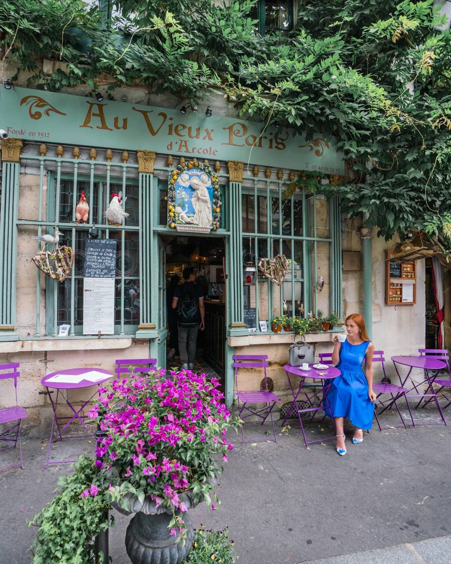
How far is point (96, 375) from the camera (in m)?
3.863
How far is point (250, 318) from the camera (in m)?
5.125
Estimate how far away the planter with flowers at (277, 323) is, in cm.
506.6
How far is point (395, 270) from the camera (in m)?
5.777
